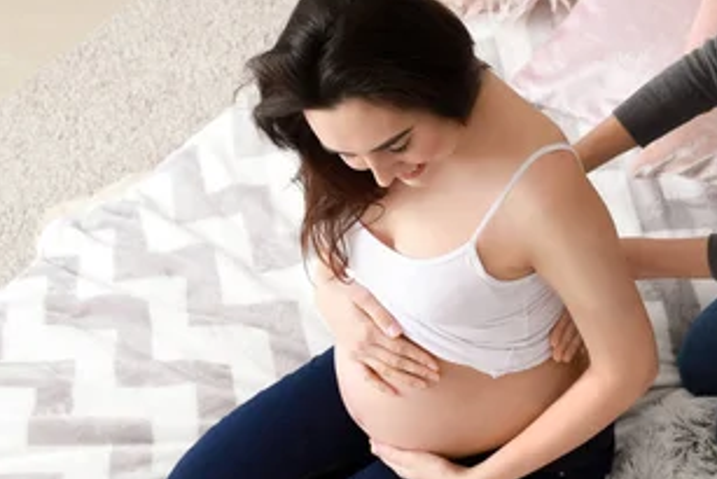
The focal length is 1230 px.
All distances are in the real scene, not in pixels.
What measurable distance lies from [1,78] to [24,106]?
4.4 inches

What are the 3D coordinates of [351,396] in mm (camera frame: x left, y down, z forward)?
(7, 181, 1434)

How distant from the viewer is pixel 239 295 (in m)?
1.74

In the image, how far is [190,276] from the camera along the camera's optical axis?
1.76m

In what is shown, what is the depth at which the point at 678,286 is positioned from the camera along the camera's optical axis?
1.67m

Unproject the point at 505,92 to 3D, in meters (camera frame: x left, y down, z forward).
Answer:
(-0.15, -0.15, 1.23)

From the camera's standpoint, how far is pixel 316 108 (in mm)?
1109

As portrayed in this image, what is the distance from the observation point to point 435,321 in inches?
51.2

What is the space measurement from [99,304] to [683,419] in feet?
2.65

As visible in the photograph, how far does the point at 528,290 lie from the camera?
126 centimetres

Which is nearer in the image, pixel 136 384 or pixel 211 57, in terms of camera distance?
pixel 136 384

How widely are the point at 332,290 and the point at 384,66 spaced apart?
1.33 feet

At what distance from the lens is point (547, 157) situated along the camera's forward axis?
1.19 meters

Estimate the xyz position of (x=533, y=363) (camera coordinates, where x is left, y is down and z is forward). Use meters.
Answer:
(-0.19, 0.14, 1.34)

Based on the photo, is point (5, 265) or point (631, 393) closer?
point (631, 393)

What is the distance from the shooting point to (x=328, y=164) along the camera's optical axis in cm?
125

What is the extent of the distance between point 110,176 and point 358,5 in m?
1.39

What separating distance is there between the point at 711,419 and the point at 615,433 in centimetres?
12

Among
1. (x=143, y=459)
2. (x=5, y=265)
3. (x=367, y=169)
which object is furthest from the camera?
(x=5, y=265)

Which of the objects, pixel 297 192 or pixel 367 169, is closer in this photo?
pixel 367 169

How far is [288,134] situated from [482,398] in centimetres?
37

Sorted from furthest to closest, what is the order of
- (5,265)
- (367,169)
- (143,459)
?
(5,265) → (143,459) → (367,169)

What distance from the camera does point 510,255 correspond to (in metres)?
1.22
